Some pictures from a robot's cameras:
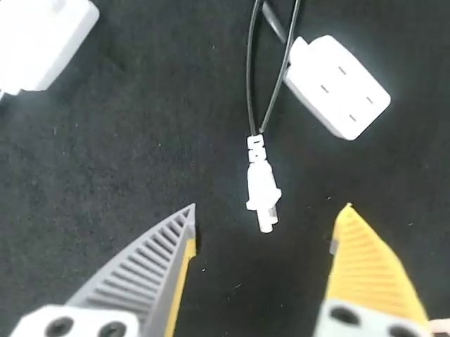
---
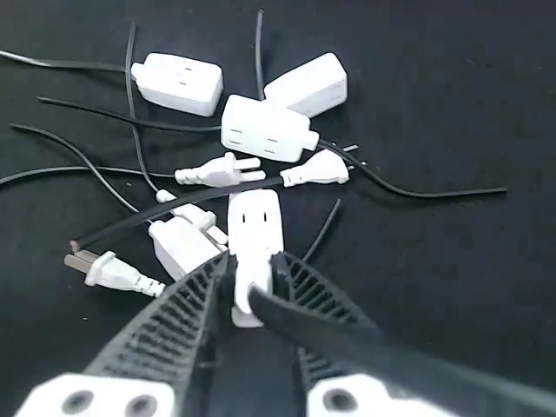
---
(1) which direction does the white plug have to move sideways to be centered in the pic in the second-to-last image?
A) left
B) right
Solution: A
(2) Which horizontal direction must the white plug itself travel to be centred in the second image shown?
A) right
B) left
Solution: A
